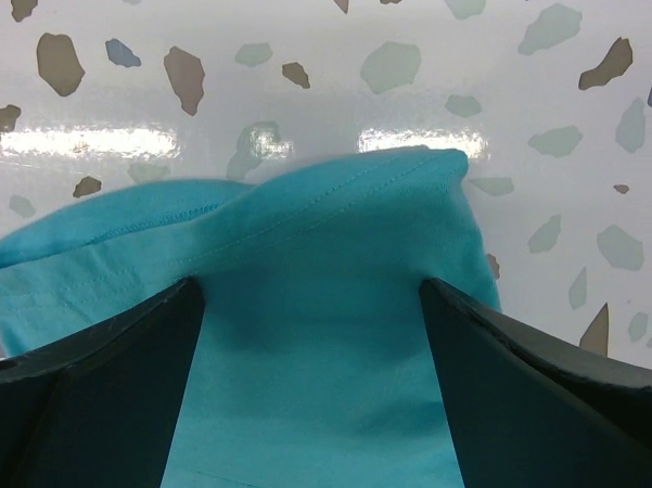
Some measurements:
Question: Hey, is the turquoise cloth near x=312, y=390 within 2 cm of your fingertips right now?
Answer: no

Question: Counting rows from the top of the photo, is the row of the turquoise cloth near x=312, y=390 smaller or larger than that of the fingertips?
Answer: larger

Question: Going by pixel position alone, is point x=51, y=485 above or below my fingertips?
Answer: below

